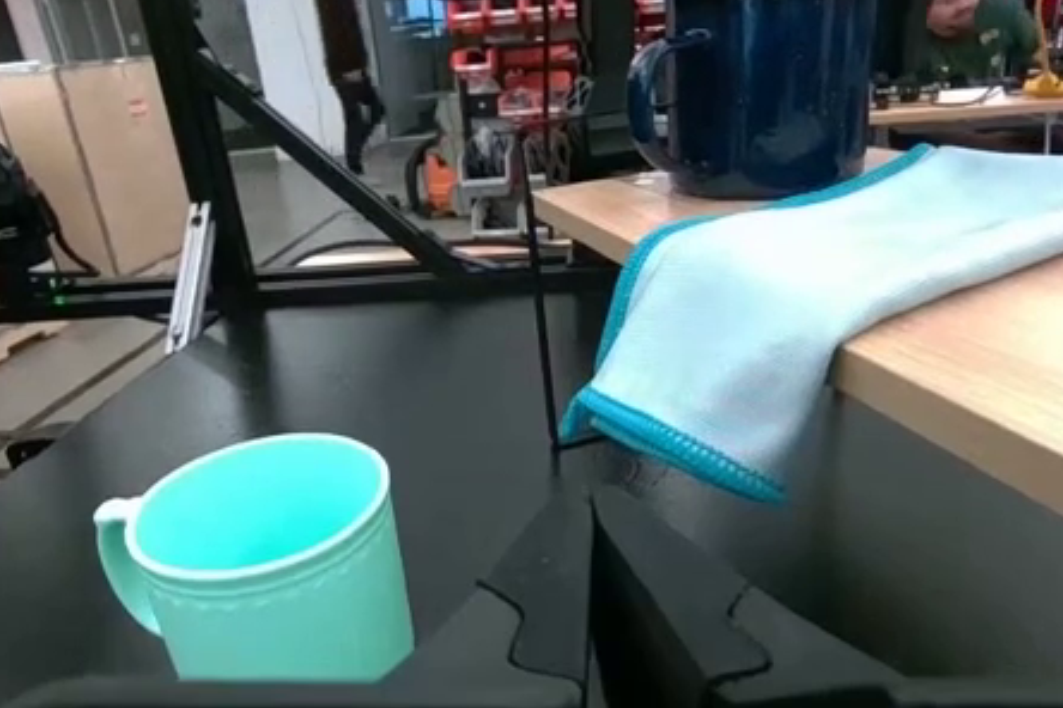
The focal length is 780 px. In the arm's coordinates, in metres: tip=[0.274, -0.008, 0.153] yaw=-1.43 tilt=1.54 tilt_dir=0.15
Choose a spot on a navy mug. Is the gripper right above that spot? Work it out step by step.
Navy mug: pixel (769, 44)
Spot straight below the gripper: below the image
Gap right in the image ≈ 0.098 m
Gap up in the image ≈ 0.246 m
Image right, in the arm's axes = (cos(yaw), sin(yaw)) = (cos(-1.43), sin(-1.43)) = (0.140, -0.990)
Image up, in the arm's axes = (-sin(yaw), cos(yaw)) = (0.990, 0.140)
Move = gap right × image right + gap up × image up = 0.098 × (0.140, -0.990) + 0.246 × (0.990, 0.140) = (0.257, -0.063) m
Goal = tip + move = (0.274, -0.008) + (0.257, -0.063) = (0.531, -0.071) m
Distance to move = √(0.257² + (-0.063)²) = 0.265 m
Lined up (within 0.02 m)? 0.265 ≥ 0.02, so no
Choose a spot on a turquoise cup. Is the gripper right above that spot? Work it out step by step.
Turquoise cup: pixel (226, 582)
Spot straight below the gripper: below the image
Gap right in the image ≈ -0.100 m
Gap up in the image ≈ 0.091 m
Image right, in the arm's axes = (cos(yaw), sin(yaw)) = (cos(-1.43), sin(-1.43)) = (0.140, -0.990)
Image up, in the arm's axes = (-sin(yaw), cos(yaw)) = (0.990, 0.140)
Move = gap right × image right + gap up × image up = -0.100 × (0.140, -0.990) + 0.091 × (0.990, 0.140) = (0.076, 0.112) m
Goal = tip + move = (0.274, -0.008) + (0.076, 0.112) = (0.350, 0.104) m
Distance to move = √(0.076² + 0.112²) = 0.135 m
Lined up (within 0.02 m)? 0.135 ≥ 0.02, so no
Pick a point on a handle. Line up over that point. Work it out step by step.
Handle: pixel (645, 60)
Spot straight below the gripper: below the image
Gap right in the image ≈ 0.049 m
Gap up in the image ≈ 0.253 m
Image right, in the arm's axes = (cos(yaw), sin(yaw)) = (cos(-1.43), sin(-1.43)) = (0.140, -0.990)
Image up, in the arm's axes = (-sin(yaw), cos(yaw)) = (0.990, 0.140)
Move = gap right × image right + gap up × image up = 0.049 × (0.140, -0.990) + 0.253 × (0.990, 0.140) = (0.257, -0.013) m
Goal = tip + move = (0.274, -0.008) + (0.257, -0.013) = (0.531, -0.021) m
Distance to move = √(0.257² + (-0.013)²) = 0.257 m
Already lined up (within 0.02 m)? 0.257 ≥ 0.02, so no
